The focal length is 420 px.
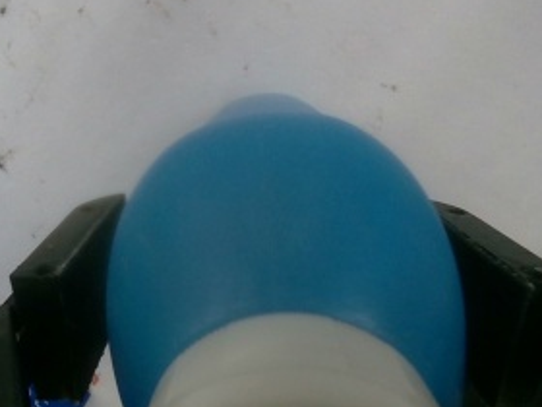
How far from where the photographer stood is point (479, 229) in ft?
0.307

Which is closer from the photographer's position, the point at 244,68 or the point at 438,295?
the point at 438,295

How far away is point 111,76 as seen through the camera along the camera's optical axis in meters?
0.201

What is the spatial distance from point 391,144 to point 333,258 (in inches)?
6.25

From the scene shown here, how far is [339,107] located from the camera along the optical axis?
20.8cm

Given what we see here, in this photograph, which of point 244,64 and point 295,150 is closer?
point 295,150

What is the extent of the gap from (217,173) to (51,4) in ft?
0.584

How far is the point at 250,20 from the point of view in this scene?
0.197m

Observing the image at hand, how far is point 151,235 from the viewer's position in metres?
0.071

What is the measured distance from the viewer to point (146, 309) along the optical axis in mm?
66

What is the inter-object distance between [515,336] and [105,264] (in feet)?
0.259

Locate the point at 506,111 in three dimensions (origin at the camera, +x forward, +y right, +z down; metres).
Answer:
(0.210, 0.110, -0.043)

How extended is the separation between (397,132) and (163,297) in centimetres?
17.3

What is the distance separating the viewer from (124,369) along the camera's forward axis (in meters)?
0.068

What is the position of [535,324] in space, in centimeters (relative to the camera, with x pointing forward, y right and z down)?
(7.6, 4.4, 2.1)

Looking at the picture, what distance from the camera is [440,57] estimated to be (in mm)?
203

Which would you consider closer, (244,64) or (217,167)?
(217,167)
